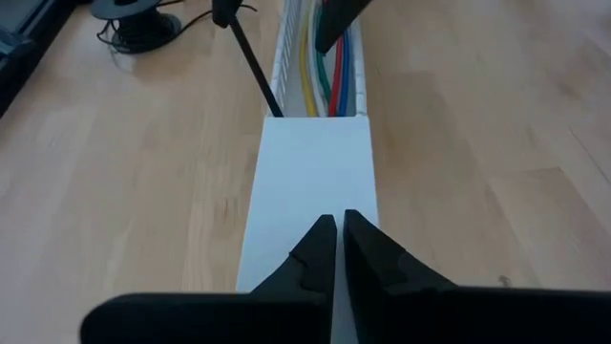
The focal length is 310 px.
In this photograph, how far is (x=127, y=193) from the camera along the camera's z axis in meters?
0.19

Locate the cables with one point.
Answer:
(323, 81)

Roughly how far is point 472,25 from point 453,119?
4.28 inches

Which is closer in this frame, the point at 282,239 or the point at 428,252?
the point at 282,239

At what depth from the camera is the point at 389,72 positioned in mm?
228

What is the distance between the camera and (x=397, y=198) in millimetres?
169

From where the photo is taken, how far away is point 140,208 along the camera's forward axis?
0.18 meters

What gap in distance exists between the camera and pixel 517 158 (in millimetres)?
179

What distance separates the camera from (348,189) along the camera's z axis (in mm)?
119

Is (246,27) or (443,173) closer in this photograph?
(443,173)

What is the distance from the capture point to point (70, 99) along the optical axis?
0.24 metres

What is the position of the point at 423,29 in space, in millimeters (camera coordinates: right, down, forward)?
(95, -120, 253)

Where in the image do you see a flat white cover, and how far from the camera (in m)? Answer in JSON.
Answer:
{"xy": [310, 182], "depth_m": 0.122}

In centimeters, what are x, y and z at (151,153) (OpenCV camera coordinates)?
(-10.4, -1.4, 20.3)

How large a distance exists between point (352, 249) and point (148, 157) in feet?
0.55

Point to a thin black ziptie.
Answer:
[250, 59]

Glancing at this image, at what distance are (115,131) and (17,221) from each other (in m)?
0.08

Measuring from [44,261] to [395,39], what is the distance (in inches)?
10.87

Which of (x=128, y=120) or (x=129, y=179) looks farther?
(x=128, y=120)

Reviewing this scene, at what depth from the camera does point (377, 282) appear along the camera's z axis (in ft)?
0.21
